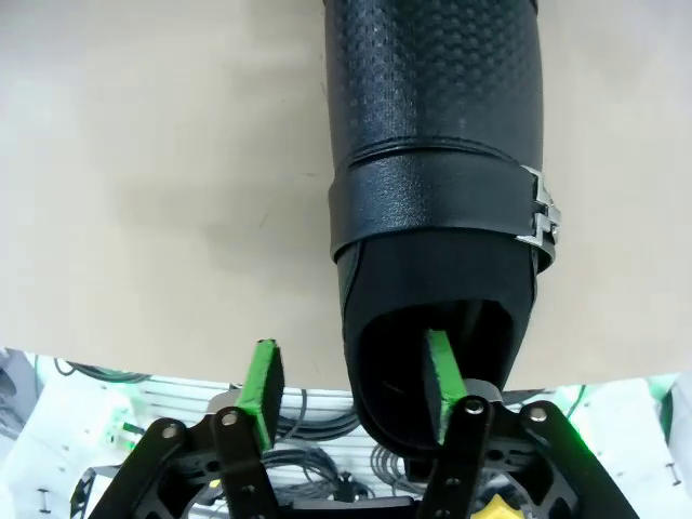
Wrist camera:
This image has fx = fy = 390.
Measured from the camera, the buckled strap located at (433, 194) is 10.0 cm away.
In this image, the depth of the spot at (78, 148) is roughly 17.9 cm.
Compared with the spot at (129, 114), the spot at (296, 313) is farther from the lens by 6.3 cm.
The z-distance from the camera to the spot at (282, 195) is 19.2 cm.
